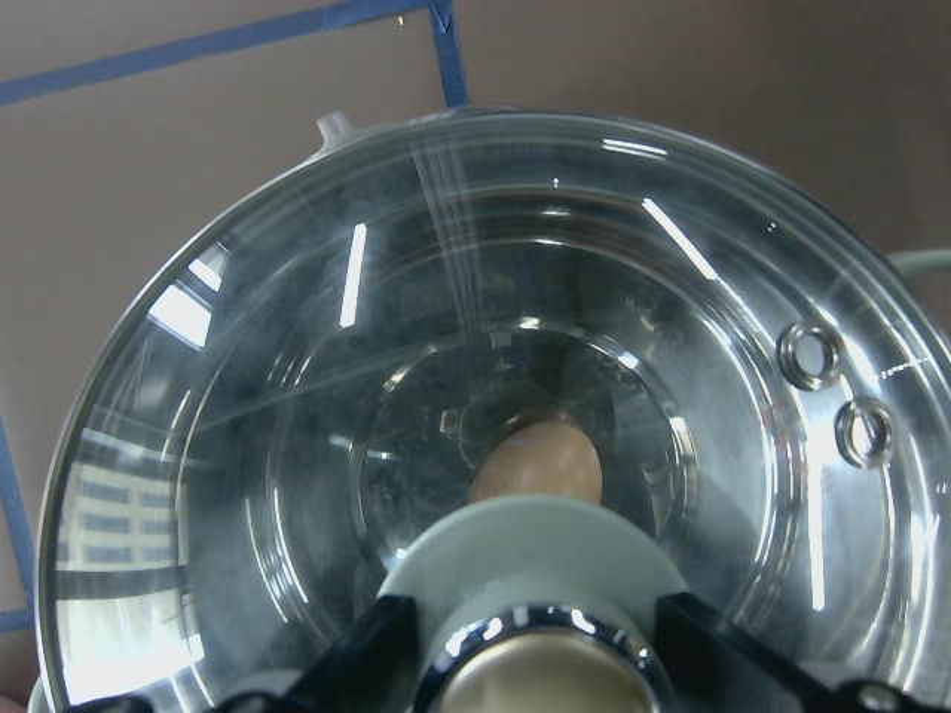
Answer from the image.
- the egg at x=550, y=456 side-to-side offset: 0.012 metres right
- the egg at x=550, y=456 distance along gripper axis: 0.078 metres
